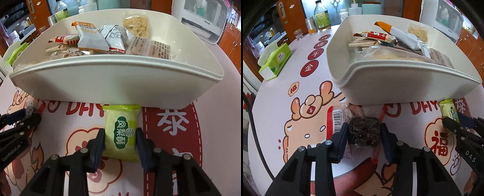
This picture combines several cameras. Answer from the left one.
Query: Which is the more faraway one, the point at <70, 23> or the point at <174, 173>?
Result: the point at <70, 23>
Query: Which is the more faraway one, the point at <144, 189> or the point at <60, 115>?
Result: the point at <60, 115>
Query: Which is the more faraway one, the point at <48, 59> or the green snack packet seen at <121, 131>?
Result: the point at <48, 59>
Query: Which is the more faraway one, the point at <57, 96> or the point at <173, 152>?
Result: the point at <57, 96>
